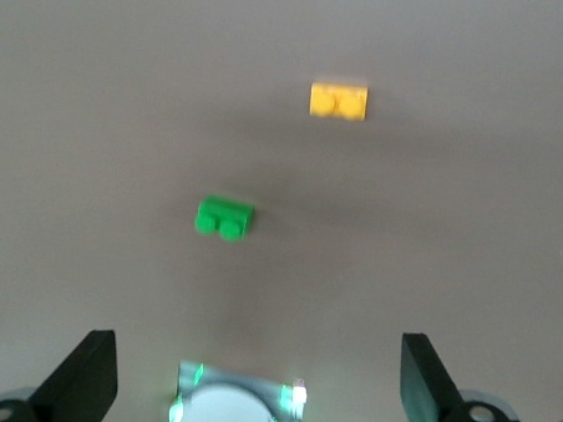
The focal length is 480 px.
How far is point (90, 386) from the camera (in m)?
0.130
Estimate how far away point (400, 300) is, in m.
0.639
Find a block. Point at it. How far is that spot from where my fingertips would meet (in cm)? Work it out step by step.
Where the fingertips would meet: at (261, 343), depth ~ 16.4 cm
Block: at (330, 100), depth ~ 52.8 cm
Forward = object depth - fingertip depth = 52.8 - 16.4 = 36.4 cm
Right of the fingertips ~ 5.3 cm
Down from the fingertips ~ -12.9 cm
Total distance = sqrt(forward**2 + right**2 + down**2) = sqrt(36.4**2 + 5.3**2 + (-12.9)**2) = 39.0 cm
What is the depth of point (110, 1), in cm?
58.0
